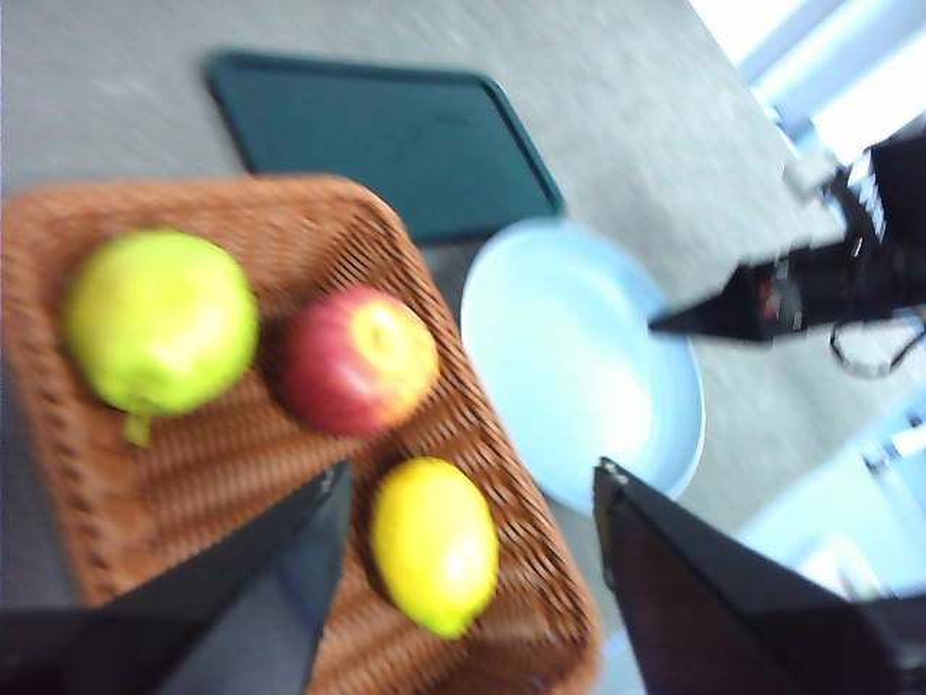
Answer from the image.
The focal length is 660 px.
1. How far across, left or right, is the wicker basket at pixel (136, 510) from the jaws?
Looks like 0.139 metres to the left.
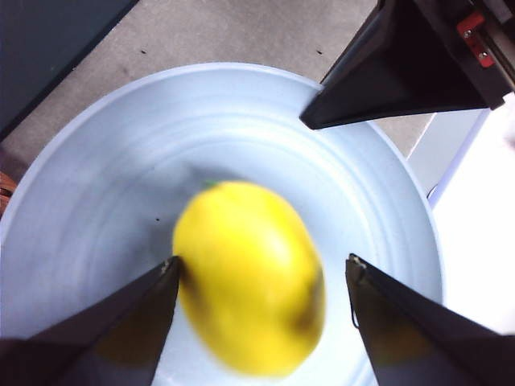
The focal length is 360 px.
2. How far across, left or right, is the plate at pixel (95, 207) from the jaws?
Looks like 0.077 metres to the left.
